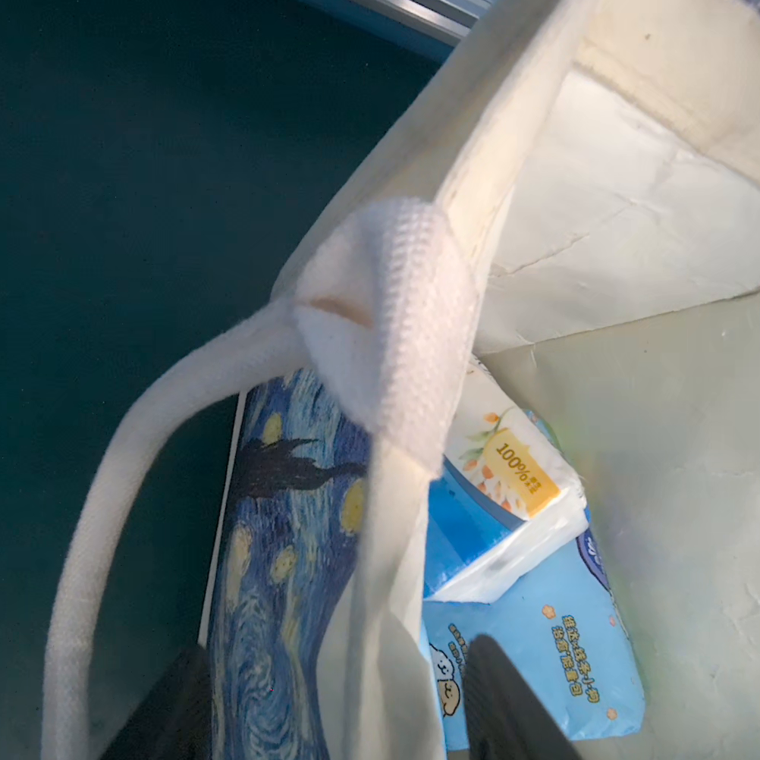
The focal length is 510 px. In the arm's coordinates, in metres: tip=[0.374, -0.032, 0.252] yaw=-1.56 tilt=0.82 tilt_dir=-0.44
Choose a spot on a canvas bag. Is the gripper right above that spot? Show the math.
Canvas bag: at (647, 213)
Going straight down, the gripper lands at: (339, 641)
Gap right in the image ≈ 0.105 m
Gap up in the image ≈ 0.105 m
Image right, in the arm's axes = (cos(yaw), sin(yaw)) = (cos(-1.56), sin(-1.56)) = (0.011, -1.000)
Image up, in the arm's axes = (-sin(yaw), cos(yaw)) = (1.000, 0.011)
Move = gap right * image right + gap up * image up = 0.105 * (0.011, -1.000) + 0.105 * (1.000, 0.011) = (0.106, -0.104) m
Target = tip + move = (0.374, -0.032) + (0.106, -0.104) = (0.480, -0.136) m
Distance to move = sqrt(0.106^2 + (-0.104)^2) = 0.148 m
Lined up (within 0.02 m)? 0.148 >= 0.02, so no
